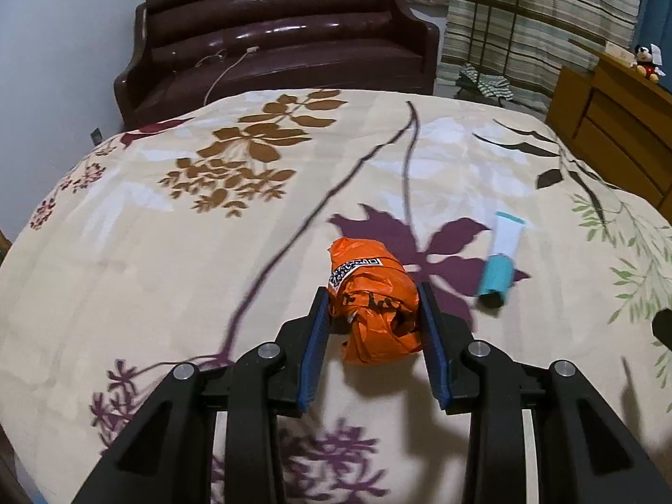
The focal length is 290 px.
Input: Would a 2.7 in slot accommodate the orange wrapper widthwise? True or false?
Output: true
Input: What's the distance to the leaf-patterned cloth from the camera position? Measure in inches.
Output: 7.1
